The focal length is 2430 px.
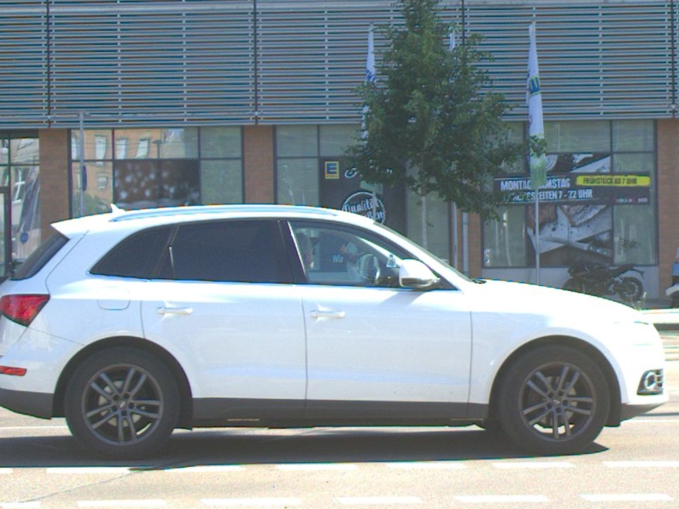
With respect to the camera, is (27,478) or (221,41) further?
(221,41)

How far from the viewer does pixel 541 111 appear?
205 feet

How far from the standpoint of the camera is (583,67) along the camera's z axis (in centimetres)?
6230

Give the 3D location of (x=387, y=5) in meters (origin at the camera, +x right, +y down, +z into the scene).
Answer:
(1.23, -6.38, 62.51)

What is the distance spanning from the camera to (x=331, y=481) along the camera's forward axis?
14477 mm

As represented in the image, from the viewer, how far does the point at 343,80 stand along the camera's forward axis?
62611 mm

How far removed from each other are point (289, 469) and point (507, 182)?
159 ft

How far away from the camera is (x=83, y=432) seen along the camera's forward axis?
50.3 feet

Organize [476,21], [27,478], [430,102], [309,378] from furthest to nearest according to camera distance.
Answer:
[476,21]
[430,102]
[309,378]
[27,478]

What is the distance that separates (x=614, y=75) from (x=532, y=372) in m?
47.3

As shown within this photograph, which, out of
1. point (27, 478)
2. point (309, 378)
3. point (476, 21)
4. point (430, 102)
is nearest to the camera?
point (27, 478)

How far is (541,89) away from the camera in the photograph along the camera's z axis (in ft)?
204

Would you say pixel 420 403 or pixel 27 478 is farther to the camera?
pixel 420 403

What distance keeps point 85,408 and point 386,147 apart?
129 ft

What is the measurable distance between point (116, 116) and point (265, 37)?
4345mm

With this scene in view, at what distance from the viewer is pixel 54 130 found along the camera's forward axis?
65768mm

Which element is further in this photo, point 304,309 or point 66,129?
point 66,129

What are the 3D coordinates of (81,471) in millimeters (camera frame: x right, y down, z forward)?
(-1579, 1316, 14849)

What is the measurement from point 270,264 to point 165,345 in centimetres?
155

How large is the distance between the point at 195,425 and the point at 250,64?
47.5m

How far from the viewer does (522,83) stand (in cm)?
6242

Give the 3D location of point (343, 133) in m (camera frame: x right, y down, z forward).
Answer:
(0.09, -3.13, 63.26)

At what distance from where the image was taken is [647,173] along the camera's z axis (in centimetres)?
6279
